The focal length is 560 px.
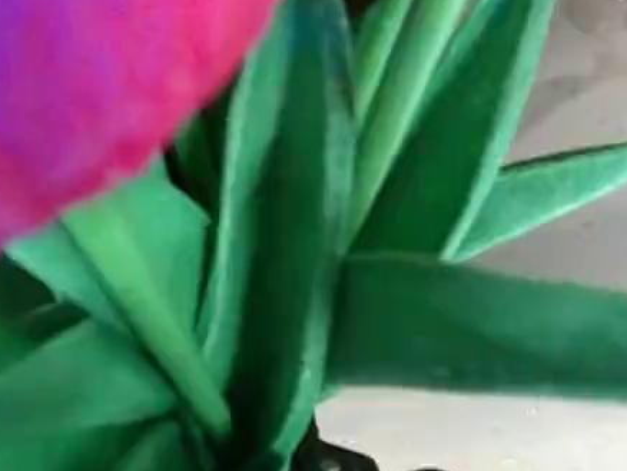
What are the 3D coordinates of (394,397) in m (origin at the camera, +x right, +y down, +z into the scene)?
(0.026, 0.053, 0.186)

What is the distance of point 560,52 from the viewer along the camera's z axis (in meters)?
0.11

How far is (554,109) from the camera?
11.5 cm

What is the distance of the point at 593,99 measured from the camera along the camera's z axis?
0.11 metres

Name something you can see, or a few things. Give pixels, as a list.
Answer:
- leaves [279, 309]

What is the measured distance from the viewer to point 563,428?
198 mm

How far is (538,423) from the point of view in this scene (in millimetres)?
196

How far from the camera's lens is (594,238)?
0.453ft

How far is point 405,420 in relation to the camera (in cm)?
19.6

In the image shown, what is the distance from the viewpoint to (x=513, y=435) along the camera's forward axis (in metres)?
0.20

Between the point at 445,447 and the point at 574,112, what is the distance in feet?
0.46

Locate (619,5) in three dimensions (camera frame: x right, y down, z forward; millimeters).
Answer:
(53, -40, 100)
